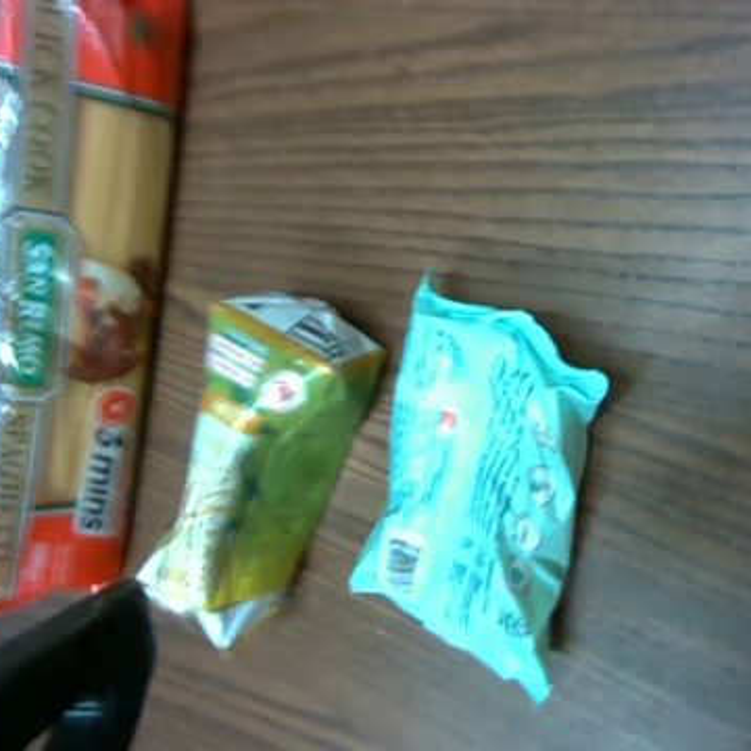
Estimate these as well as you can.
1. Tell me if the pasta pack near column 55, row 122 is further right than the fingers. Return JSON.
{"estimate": false}
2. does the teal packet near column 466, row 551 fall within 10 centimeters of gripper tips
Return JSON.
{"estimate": false}
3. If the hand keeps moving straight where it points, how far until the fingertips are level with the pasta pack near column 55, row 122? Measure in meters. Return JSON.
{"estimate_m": 0.21}
